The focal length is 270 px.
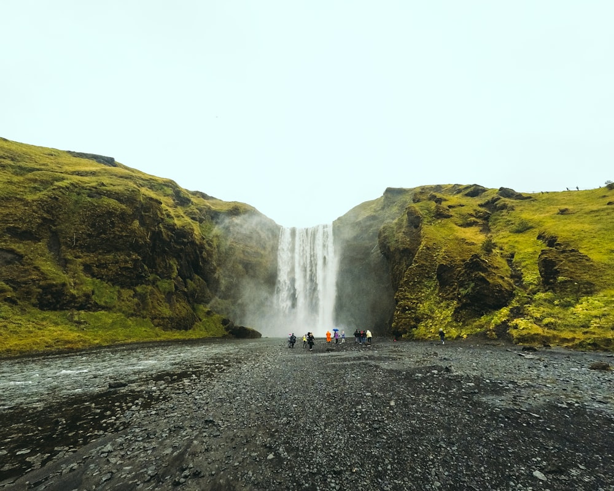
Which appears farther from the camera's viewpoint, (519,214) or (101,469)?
(519,214)

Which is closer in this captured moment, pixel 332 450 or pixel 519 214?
pixel 332 450

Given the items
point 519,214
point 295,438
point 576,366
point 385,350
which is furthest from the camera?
point 519,214

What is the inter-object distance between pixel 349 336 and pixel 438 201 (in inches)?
1475

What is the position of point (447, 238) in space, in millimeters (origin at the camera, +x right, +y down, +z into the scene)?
(24826, -1244, 48250)

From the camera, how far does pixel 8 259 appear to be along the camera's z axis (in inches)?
1586

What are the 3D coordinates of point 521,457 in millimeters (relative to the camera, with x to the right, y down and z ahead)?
(5528, 5465, 7055)

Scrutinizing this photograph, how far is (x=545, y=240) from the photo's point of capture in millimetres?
41031

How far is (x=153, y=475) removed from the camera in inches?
270

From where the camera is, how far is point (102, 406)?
12.1 meters

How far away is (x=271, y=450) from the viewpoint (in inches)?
317

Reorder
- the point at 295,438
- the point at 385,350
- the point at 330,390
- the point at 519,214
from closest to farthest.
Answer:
the point at 295,438
the point at 330,390
the point at 385,350
the point at 519,214

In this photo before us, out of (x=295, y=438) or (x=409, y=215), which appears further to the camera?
(x=409, y=215)

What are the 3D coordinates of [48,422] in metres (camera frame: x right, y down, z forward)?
(-9.92, 6.79, 10.50)

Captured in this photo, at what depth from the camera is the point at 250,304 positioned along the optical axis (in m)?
78.3

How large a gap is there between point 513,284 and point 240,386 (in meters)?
36.9

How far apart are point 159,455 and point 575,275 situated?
137ft

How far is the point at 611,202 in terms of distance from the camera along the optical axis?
4688cm

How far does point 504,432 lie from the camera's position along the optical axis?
8414mm

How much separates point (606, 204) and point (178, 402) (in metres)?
69.2

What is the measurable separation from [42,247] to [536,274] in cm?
7402

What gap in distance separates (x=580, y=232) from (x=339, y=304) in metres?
50.1

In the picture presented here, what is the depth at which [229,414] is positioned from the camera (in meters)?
10.9
